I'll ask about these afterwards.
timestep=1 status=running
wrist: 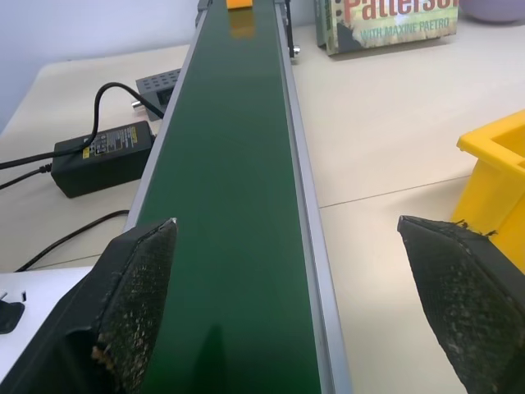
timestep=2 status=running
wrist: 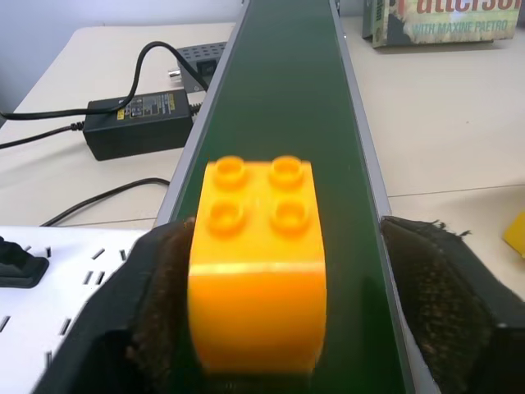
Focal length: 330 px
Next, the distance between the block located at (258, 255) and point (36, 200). Measured in 3D, the distance from the block located at (258, 255) to point (36, 200) is 9.6 inches.
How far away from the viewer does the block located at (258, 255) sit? Seen from the camera, the block located at (258, 255) lies at a depth of 3.1 inches.
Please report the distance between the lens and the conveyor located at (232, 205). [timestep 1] The range from the camera to the conveyor located at (232, 205) is 6.3 inches.
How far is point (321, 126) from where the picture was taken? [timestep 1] Measured from the camera, point (321, 126) is 12.8 inches away.
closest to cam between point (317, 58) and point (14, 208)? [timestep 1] Of point (14, 208) and point (317, 58), the one nearer the lens is point (14, 208).
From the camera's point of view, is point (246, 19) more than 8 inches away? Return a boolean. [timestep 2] True
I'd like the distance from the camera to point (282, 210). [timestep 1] From where the picture was taken, point (282, 210) is about 6.1 inches away.
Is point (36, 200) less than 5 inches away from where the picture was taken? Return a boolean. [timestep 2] False
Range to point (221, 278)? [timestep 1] From where the picture was taken, point (221, 278) is about 5.2 inches away.
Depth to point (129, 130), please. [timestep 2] Point (129, 130) appears at a camera distance of 10.5 inches.
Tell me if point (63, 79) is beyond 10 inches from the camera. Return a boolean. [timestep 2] True
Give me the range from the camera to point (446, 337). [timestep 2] Along the camera's viewing axis, point (446, 337) is 2.7 inches out.
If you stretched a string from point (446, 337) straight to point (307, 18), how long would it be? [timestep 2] The segment joining point (446, 337) and point (307, 18) has a length of 12.0 inches.
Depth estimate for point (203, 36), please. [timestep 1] Looking through the camera, point (203, 36) is about 13.4 inches away.
